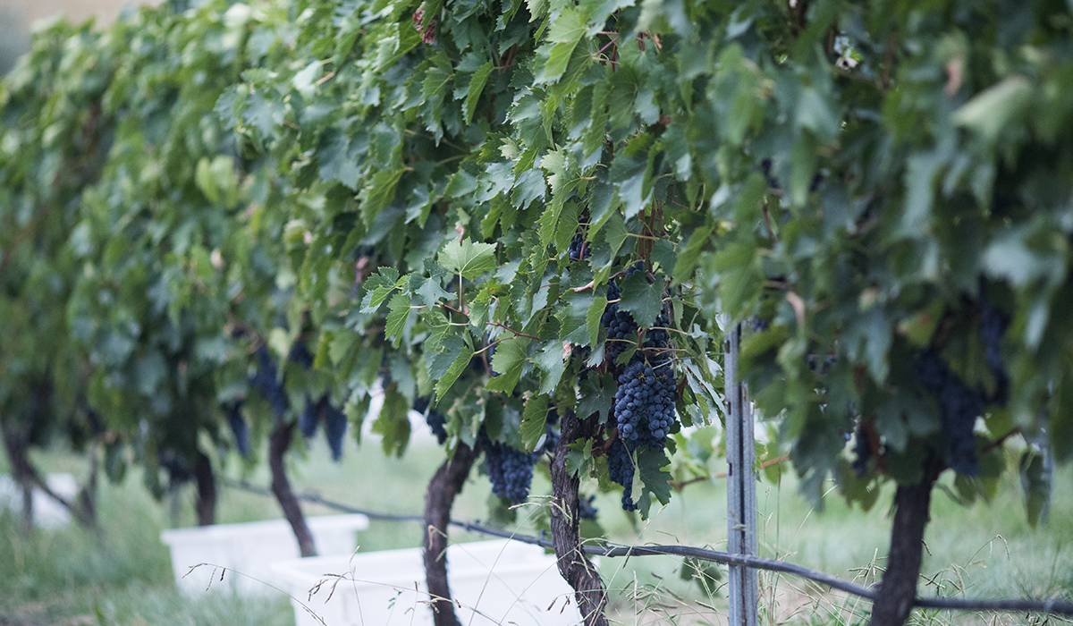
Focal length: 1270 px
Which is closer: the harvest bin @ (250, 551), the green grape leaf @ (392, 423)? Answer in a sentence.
Of the harvest bin @ (250, 551) and the green grape leaf @ (392, 423), the camera is closer to the green grape leaf.
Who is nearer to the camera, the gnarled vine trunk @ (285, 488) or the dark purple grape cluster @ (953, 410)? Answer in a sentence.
Of the gnarled vine trunk @ (285, 488) and the dark purple grape cluster @ (953, 410), nearest the camera position is the dark purple grape cluster.
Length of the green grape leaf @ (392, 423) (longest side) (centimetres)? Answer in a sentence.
The physical length of the green grape leaf @ (392, 423) comes to roughly 12 cm.
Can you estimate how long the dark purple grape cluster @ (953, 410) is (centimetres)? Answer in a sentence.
Judging from the image, the dark purple grape cluster @ (953, 410) is about 16 cm long.
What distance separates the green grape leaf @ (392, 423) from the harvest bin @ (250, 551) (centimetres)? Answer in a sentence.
Measured point to point, the green grape leaf @ (392, 423) and the harvest bin @ (250, 551) are 121 cm apart.
